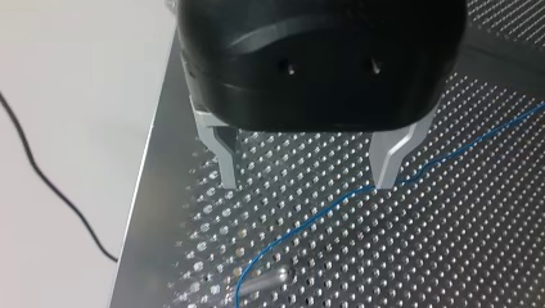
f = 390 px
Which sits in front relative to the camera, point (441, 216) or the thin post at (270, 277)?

thin post at (270, 277)

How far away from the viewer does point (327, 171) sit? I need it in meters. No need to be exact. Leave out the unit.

0.47

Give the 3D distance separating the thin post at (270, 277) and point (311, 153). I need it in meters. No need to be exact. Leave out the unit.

0.16

